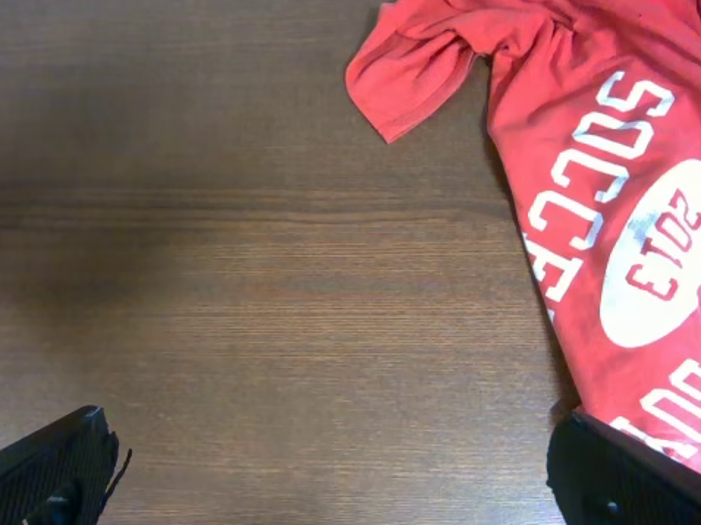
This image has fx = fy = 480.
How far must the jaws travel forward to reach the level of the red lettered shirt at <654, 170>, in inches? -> 9.6 in
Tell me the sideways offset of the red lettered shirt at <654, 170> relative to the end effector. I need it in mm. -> right: 218 mm
